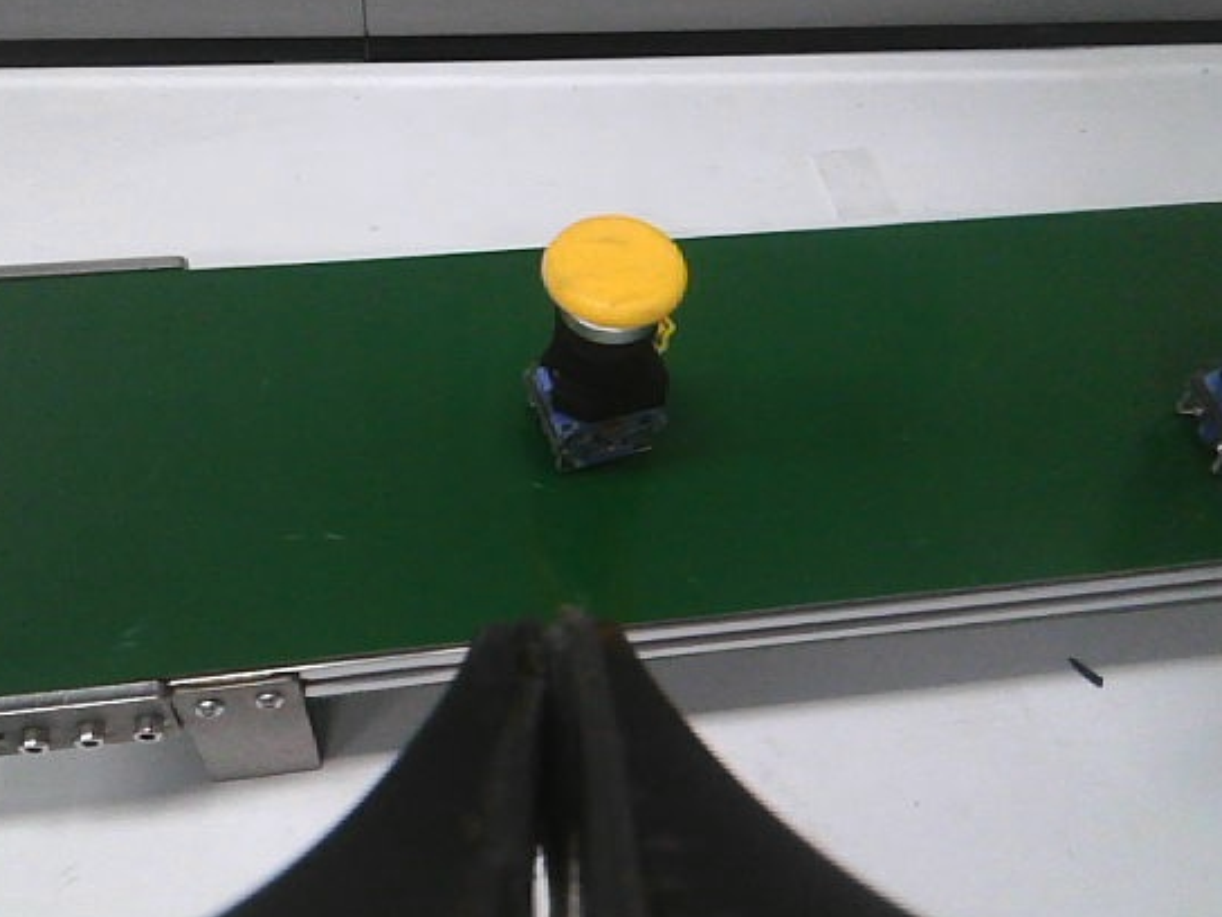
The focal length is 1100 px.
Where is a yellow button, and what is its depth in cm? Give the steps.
Position in the image: (616, 273)
Opposite edges: (542, 273), (686, 273)
Span in the image = 686 - 542 = 144 px
Actual span: about 3.7 cm
Depth = focal length * actual span / span in the image = 1100 * 3.7 / 144 = 28.3 cm
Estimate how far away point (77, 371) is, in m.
0.347
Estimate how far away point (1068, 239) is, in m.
0.410
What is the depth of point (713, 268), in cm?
39.0
